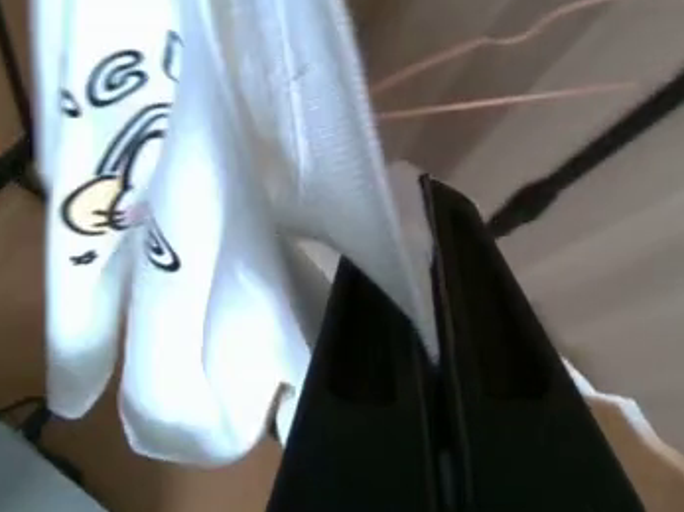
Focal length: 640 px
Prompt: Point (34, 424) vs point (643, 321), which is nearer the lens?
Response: point (34, 424)

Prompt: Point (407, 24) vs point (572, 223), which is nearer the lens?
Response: point (407, 24)

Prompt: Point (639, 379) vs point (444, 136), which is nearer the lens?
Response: point (444, 136)

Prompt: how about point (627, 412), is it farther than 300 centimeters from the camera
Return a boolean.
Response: false

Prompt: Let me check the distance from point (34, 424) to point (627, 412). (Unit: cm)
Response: about 125.9 centimeters

